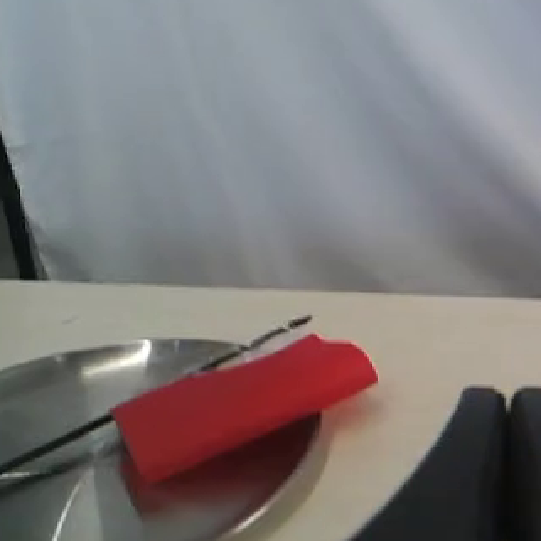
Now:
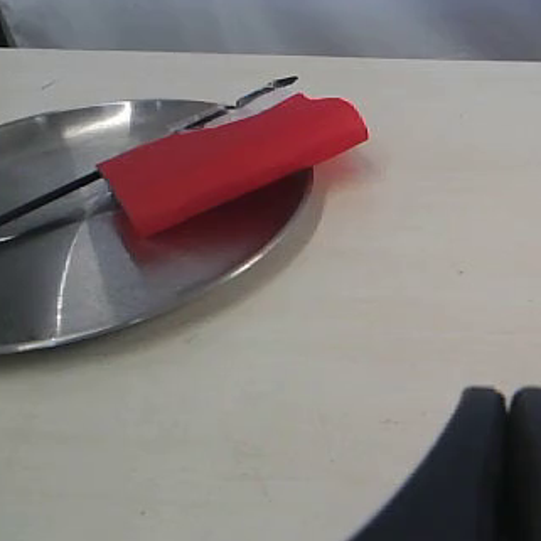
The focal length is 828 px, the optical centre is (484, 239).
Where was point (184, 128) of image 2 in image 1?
[198, 370]
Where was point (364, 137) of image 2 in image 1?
[373, 380]
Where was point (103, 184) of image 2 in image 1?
[114, 428]
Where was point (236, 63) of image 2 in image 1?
[253, 297]
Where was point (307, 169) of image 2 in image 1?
[315, 413]
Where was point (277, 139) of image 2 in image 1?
[288, 382]
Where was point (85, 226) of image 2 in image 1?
[91, 472]
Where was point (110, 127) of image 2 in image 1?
[127, 366]
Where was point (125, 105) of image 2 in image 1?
[144, 344]
